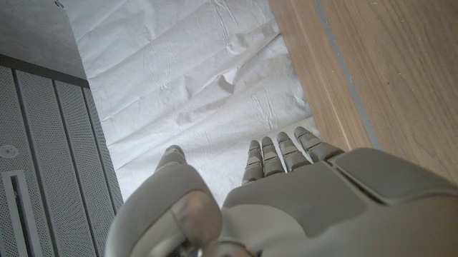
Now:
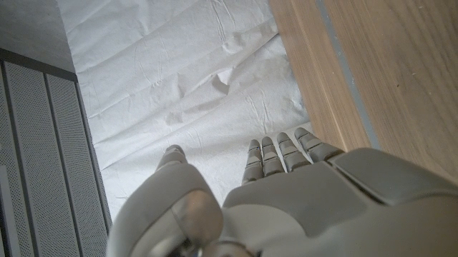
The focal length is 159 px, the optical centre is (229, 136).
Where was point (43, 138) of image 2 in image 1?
[55, 142]
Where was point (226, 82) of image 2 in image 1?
[231, 82]
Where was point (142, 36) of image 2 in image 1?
[149, 40]
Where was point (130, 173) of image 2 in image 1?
[143, 172]
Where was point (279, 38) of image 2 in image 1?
[281, 38]
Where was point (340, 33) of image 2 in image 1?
[338, 36]
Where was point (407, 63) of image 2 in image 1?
[394, 65]
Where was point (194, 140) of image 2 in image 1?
[202, 138]
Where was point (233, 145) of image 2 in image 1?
[240, 141]
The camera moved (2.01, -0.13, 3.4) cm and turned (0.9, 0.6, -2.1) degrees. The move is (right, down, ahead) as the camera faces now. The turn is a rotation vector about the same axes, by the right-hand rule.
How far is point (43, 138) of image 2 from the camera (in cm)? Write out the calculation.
In image 1: (55, 142)
Lens distortion: small
With the camera's turn undone = (55, 142) rotated by (-0.9, -0.6, 2.1) degrees = (51, 138)
Disparity in x = 51 - 43 = 8 px, too small to triangulate
Depth by eye ≈ 107.3 cm
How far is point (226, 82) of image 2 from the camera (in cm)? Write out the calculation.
In image 1: (231, 82)
Lens distortion: small
With the camera's turn undone = (231, 82) rotated by (-0.9, -0.6, 2.1) degrees = (231, 85)
Disparity in x = 231 - 226 = 5 px, too small to triangulate
Depth by eye ≈ 57.9 cm
